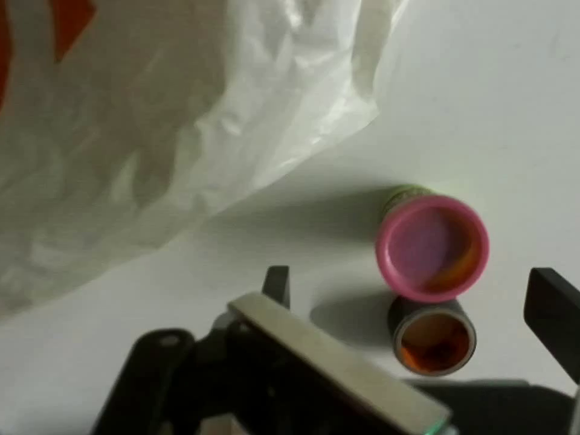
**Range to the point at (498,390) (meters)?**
0.081 metres

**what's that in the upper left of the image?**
It's a crinkled, whitish plastic bag with some orange-red print on it.

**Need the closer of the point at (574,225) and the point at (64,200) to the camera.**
the point at (64,200)

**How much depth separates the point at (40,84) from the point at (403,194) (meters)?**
0.049 metres

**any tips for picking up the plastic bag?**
Pinch a loose fold or edge of it, since it's thin and floppy and has no firm sides to grip.

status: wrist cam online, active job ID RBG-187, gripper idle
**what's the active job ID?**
RBG-187

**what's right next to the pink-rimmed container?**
a smaller dark cylinder

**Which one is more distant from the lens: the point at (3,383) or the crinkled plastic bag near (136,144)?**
the point at (3,383)

